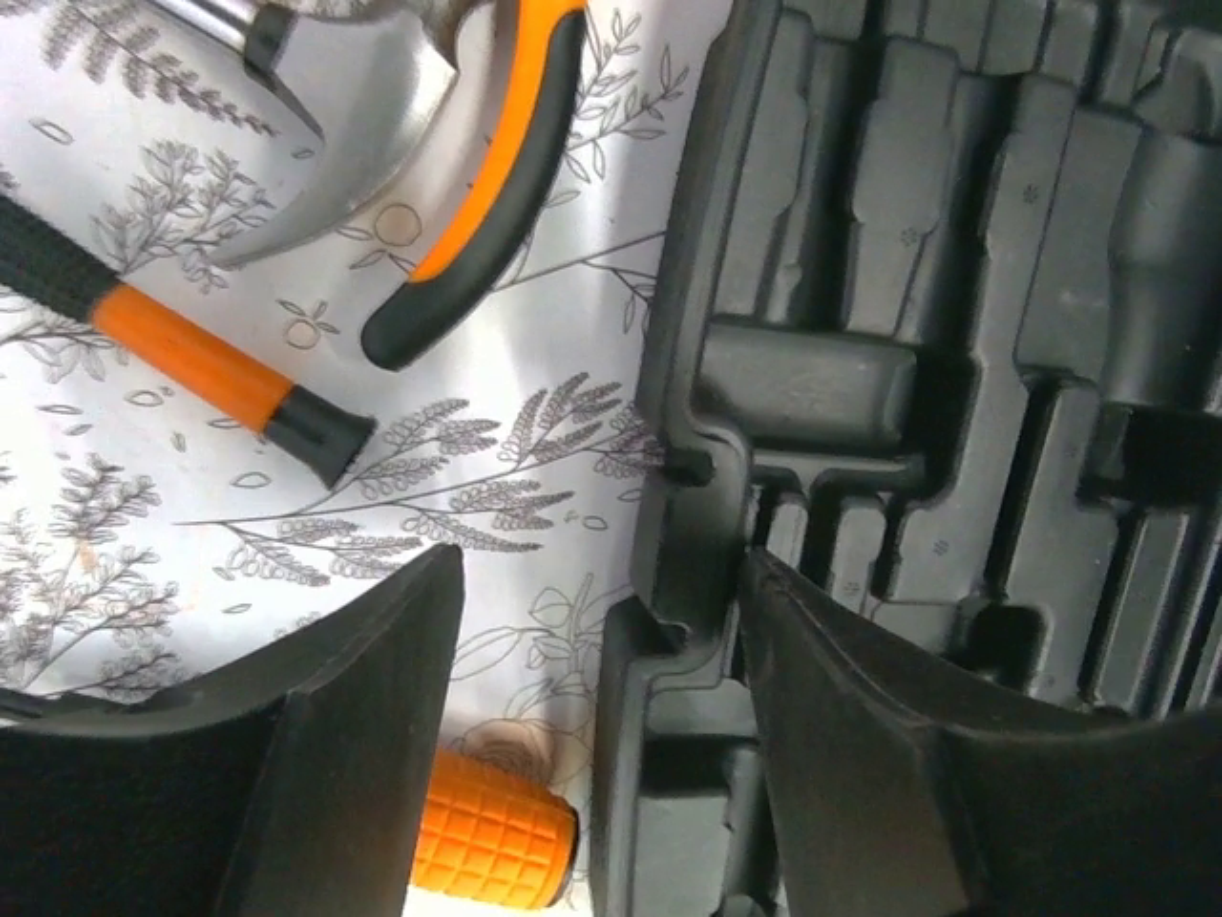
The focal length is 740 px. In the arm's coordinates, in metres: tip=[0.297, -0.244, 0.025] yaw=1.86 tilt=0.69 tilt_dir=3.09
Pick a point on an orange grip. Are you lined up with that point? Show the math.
Orange grip: pixel (235, 383)
Where the gripper would land, going straight down: (579, 537)
Gap right in the picture ≈ -0.063 m
Gap up in the picture ≈ 0.038 m
Picture right, in the arm's axes = (cos(yaw), sin(yaw)) = (cos(1.86), sin(1.86)) = (-0.285, 0.958)
Picture up, in the arm's axes = (-sin(yaw), cos(yaw)) = (-0.958, -0.285)
Move = gap right × picture right + gap up × picture up = -0.063 × (-0.285, 0.958) + 0.038 × (-0.958, -0.285) = (-0.018, -0.071) m
Goal = tip + move = (0.297, -0.244) + (-0.018, -0.071) = (0.279, -0.315) m
Length of the move = √((-0.018)² + (-0.071)²) = 0.073 m
Lined up (within 0.02 m)? 0.073 ≥ 0.02, so no
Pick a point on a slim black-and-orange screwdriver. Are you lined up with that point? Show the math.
Slim black-and-orange screwdriver: pixel (48, 268)
Where the gripper would land, going straight down: (579, 537)
Gap right in the picture ≈ -0.089 m
Gap up in the picture ≈ 0.057 m
Picture right, in the arm's axes = (cos(yaw), sin(yaw)) = (cos(1.86), sin(1.86)) = (-0.285, 0.958)
Picture up, in the arm's axes = (-sin(yaw), cos(yaw)) = (-0.958, -0.285)
Move = gap right × picture right + gap up × picture up = -0.089 × (-0.285, 0.958) + 0.057 × (-0.958, -0.285) = (-0.029, -0.102) m
Goal = tip + move = (0.297, -0.244) + (-0.029, -0.102) = (0.268, -0.346) m
Length of the move = √((-0.029)² + (-0.102)²) = 0.106 m
Lined up (within 0.02 m)? 0.106 ≥ 0.02, so no
